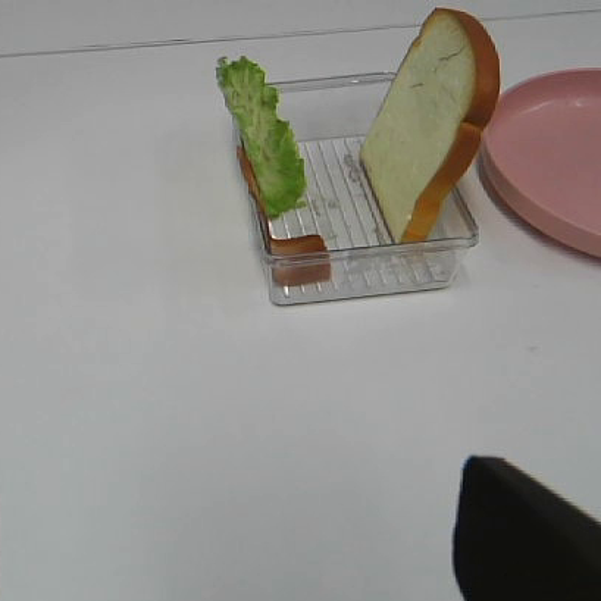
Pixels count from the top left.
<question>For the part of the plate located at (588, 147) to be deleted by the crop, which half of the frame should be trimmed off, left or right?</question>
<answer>right</answer>
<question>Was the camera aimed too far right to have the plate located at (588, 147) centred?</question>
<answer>no</answer>
